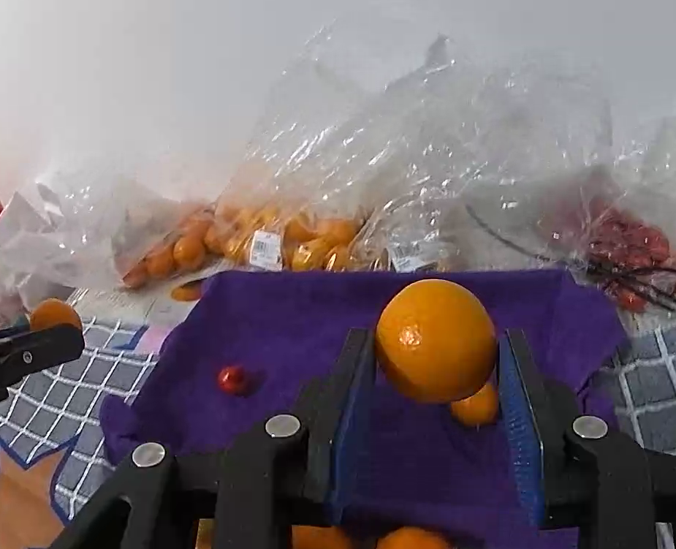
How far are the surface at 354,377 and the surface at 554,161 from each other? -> 25.4 cm
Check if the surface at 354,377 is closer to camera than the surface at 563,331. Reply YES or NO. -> YES
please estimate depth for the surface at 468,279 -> 35.7 cm
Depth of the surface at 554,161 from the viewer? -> 28.1 cm
